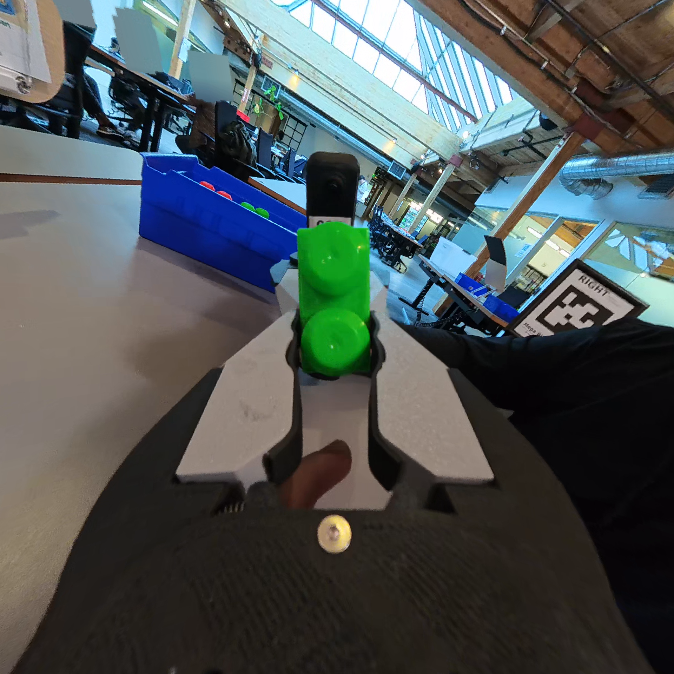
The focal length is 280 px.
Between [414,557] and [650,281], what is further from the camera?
[650,281]

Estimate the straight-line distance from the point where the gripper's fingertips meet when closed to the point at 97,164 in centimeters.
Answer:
65.7

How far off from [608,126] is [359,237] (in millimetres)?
5157

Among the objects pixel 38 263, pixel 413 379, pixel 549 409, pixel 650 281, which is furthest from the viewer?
pixel 650 281

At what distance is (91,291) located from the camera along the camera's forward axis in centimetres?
26.2

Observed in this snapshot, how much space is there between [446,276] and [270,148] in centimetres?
232.4

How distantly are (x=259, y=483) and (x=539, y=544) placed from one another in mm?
55

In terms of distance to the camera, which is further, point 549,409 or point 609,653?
point 549,409

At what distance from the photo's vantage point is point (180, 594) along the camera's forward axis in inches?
1.69

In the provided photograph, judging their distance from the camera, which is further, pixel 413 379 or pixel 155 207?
pixel 155 207

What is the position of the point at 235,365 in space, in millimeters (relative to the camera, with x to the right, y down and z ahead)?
(-34, 10, 95)

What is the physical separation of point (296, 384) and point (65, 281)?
0.964 ft

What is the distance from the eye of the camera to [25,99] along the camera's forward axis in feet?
0.887

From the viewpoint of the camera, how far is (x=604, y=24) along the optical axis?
277.4 centimetres

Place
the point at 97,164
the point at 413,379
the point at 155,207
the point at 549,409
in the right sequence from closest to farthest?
the point at 413,379
the point at 155,207
the point at 549,409
the point at 97,164

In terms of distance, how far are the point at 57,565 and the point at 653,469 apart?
1.491ft

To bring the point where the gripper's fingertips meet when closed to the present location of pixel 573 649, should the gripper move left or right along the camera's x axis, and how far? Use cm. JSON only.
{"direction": "right", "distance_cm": 3.2}

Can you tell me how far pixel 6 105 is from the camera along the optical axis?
2.116 m

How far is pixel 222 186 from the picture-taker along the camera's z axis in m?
0.533

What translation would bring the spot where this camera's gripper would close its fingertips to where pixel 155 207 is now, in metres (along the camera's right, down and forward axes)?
(-0.235, -0.153, 0.213)

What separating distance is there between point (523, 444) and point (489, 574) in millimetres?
35

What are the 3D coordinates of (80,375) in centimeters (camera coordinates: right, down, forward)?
(-17.6, 2.7, 19.4)

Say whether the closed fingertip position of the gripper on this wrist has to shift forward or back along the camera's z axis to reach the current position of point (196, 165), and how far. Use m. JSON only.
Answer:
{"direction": "forward", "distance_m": 0.354}

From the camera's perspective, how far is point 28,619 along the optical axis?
0.109 meters

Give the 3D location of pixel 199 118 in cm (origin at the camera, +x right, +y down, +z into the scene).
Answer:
(-137.2, -218.7, 283.0)

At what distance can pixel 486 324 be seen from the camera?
2.238m

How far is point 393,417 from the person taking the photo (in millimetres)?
76
